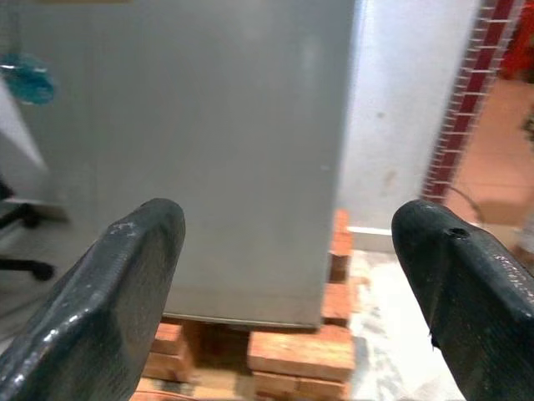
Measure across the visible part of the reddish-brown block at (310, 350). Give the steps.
Physical size ≈ 21.6 cm
Edges: (248, 343), (354, 355)
Size in the image = √((354 − 248)² + (355 − 343)²) = 107 px
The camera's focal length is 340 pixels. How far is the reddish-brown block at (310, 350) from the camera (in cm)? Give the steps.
Depth = focal length × physical size ÷ size in the image = 340 × 21.6 ÷ 107 = 68.6 cm
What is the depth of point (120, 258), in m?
0.065
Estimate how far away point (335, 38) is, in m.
0.386
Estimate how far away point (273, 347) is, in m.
0.693
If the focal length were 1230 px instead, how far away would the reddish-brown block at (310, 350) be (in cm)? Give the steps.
Depth = focal length × physical size ÷ size in the image = 1230 × 21.6 ÷ 107 = 248.3 cm
